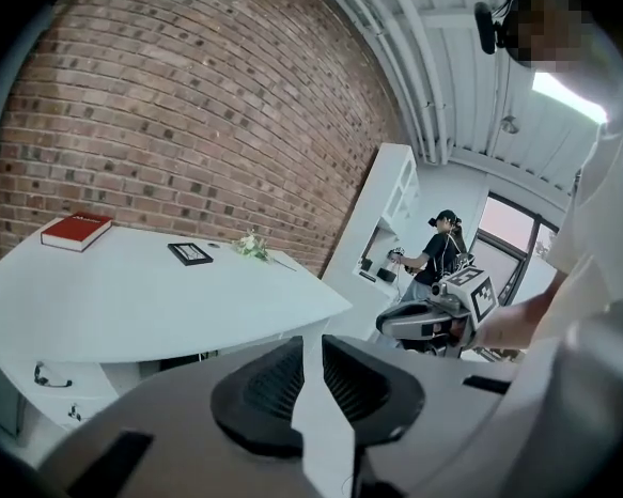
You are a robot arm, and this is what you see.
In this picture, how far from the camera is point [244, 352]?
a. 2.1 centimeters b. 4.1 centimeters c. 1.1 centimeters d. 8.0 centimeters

d

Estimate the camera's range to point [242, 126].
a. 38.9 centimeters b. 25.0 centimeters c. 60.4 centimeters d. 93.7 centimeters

c

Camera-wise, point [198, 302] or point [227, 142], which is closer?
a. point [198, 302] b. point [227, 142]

a

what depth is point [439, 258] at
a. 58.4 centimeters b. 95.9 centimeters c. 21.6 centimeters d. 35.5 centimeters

b

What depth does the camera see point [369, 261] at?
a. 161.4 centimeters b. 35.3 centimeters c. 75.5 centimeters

a

